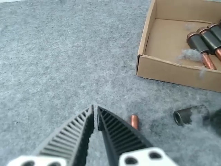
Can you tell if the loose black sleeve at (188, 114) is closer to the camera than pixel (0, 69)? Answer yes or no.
Yes.

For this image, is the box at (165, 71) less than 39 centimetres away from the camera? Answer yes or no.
Yes.

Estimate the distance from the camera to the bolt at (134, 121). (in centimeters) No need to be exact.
18 centimetres.

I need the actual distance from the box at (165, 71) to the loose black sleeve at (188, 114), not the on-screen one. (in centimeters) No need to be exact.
5 centimetres.

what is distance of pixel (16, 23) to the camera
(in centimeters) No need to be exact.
34 centimetres.

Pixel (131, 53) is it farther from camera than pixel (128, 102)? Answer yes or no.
Yes.

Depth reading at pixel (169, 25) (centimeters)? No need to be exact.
27 centimetres.

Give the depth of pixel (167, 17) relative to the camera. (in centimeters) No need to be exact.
28 centimetres.

